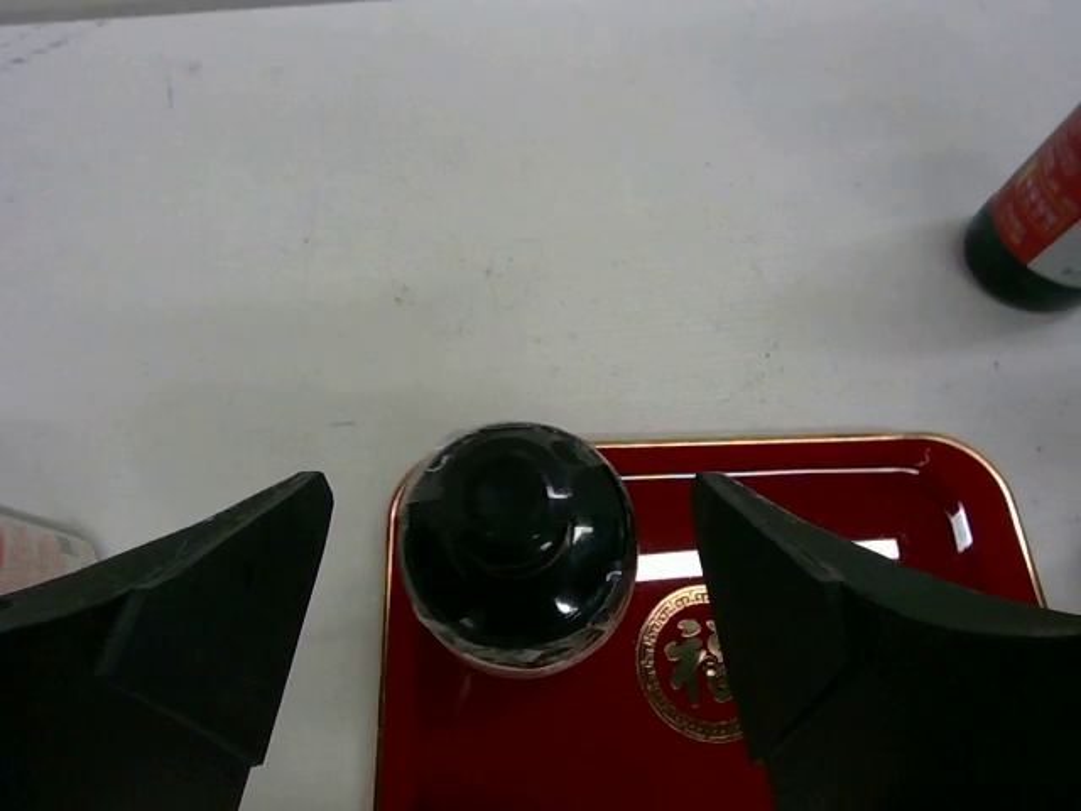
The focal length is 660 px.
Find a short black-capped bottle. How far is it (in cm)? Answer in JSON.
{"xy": [516, 531], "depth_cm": 12.1}
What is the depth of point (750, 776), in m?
0.23
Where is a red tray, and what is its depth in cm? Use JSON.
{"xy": [635, 727], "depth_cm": 23.9}
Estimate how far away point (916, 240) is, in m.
0.32
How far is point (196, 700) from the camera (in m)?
0.09
